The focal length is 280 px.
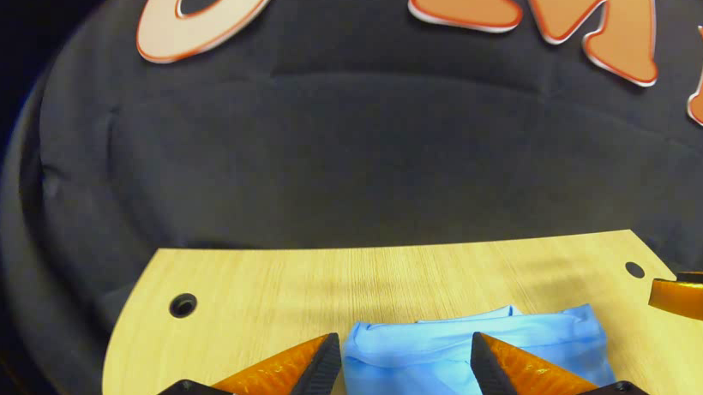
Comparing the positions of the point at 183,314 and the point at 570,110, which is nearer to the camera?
the point at 570,110

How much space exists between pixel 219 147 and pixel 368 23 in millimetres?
242

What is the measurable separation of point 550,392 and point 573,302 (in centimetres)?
37.8

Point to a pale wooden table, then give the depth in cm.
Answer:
[270,297], 37.5 cm

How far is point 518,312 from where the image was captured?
0.297 meters

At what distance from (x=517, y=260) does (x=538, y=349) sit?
20.4cm

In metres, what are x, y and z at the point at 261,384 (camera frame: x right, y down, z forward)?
(-0.042, 0.083, 0.083)

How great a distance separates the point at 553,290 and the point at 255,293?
476 millimetres

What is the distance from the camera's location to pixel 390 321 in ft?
1.067

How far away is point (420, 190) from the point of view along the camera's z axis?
0.370 m

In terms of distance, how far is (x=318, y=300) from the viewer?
0.369 m

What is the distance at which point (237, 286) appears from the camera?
1.300 feet

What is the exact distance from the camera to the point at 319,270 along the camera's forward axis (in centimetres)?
42.6

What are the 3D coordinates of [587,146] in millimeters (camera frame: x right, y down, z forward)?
(331, -99, 281)

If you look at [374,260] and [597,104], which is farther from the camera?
[374,260]

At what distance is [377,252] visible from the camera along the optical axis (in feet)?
1.502

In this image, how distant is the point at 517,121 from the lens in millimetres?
277

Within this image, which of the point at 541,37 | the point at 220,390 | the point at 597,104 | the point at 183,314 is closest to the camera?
the point at 220,390
